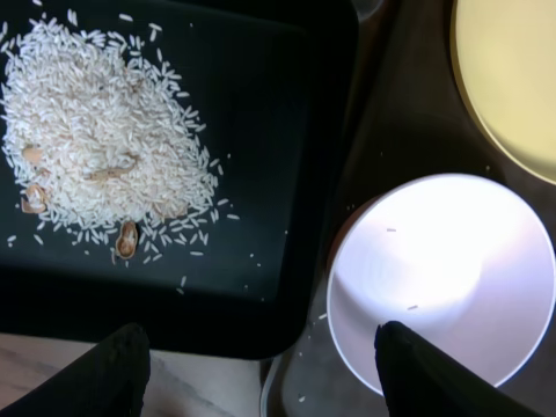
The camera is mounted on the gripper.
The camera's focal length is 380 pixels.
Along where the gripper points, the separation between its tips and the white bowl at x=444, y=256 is 5 inches.
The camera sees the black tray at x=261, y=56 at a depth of 8 inches.
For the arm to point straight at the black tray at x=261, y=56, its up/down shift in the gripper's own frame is 2 inches up.
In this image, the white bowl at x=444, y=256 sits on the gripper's right.
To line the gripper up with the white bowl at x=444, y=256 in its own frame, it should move 4 inches right and 2 inches down.
